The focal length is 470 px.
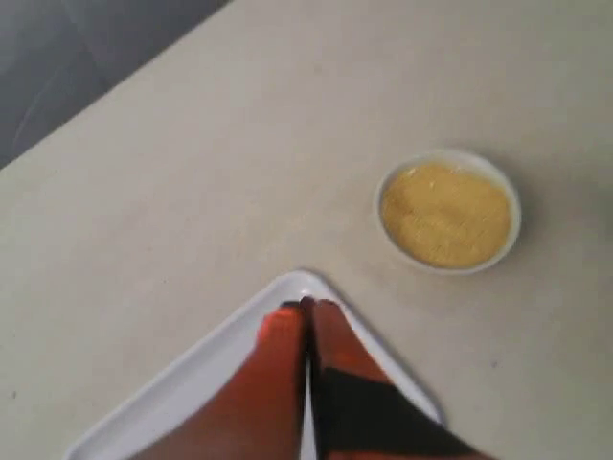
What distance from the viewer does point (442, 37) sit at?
25.03 inches

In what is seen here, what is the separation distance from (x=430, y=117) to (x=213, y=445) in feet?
1.798

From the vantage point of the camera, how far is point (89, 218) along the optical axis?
514 millimetres

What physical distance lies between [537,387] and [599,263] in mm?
147

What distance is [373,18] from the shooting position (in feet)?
2.192

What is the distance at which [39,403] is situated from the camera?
1.348 feet

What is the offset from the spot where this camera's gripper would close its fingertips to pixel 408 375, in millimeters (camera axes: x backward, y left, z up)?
(-279, -85, -108)

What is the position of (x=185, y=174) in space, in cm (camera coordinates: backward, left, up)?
(-54.0, 13.7, 3.9)

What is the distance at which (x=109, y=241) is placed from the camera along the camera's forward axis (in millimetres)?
497

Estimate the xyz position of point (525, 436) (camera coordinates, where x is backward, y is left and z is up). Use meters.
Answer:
(-0.372, -0.172, -0.178)

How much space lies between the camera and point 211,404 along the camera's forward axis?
2.85 inches

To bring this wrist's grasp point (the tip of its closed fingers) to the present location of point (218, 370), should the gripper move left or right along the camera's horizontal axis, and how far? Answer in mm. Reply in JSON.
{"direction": "left", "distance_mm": 77}

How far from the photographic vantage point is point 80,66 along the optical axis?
27.22 inches

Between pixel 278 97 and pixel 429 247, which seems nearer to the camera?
pixel 429 247

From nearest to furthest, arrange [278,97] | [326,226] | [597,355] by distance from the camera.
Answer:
[597,355] → [326,226] → [278,97]

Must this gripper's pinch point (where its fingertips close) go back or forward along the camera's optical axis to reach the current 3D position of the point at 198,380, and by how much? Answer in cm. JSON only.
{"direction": "forward", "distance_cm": 29.5}

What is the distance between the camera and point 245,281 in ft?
1.520

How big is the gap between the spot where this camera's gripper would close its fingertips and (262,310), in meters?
0.332

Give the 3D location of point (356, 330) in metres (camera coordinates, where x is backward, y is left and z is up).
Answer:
(-0.421, -0.046, -0.108)

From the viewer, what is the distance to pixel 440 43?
63.0 centimetres

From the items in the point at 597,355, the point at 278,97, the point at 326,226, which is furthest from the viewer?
the point at 278,97

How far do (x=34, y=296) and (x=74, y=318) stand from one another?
5.1cm

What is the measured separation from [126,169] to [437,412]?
1.350 feet

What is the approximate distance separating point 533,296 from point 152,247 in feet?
1.224

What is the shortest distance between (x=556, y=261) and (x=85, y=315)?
45.7 cm

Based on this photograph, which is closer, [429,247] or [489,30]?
[429,247]

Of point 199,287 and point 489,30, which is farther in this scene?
point 489,30
